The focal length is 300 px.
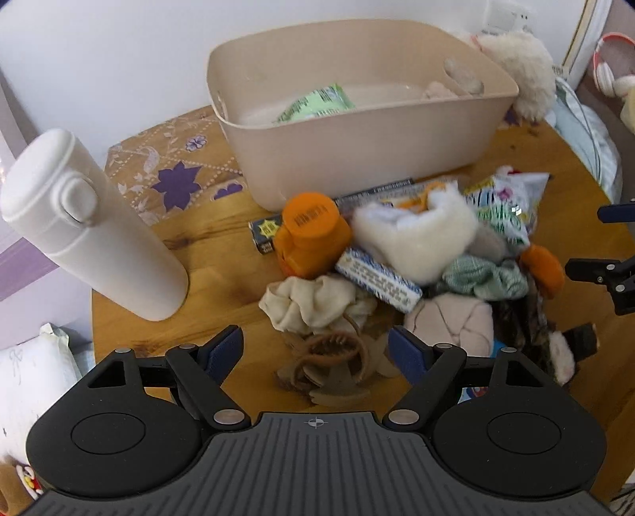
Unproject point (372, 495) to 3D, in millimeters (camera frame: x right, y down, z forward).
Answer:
(9, 40, 39)

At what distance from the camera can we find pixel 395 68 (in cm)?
33.6

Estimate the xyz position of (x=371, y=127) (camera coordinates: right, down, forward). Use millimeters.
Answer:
(36, -95, 188)

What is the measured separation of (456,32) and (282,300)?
0.50m

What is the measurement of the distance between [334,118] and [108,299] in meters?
0.27

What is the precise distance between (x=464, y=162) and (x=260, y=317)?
0.850 ft

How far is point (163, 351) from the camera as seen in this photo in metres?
0.22

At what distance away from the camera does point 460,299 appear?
17.7cm

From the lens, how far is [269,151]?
0.19 meters

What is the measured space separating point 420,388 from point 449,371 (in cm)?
1.4

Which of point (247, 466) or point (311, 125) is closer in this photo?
point (247, 466)

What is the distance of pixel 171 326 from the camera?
9.15 inches

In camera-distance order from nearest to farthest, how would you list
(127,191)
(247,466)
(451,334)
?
(247,466) → (451,334) → (127,191)

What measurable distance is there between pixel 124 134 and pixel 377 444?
486mm

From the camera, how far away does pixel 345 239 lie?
0.659 feet

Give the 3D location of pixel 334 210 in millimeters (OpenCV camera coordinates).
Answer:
(10, -34, 183)

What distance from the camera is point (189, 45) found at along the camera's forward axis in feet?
0.91

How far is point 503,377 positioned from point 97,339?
31.9 centimetres

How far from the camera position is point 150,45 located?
0.25 metres

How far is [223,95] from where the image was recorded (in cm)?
26.7

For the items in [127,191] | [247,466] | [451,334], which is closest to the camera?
[247,466]

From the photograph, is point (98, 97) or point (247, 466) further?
point (98, 97)
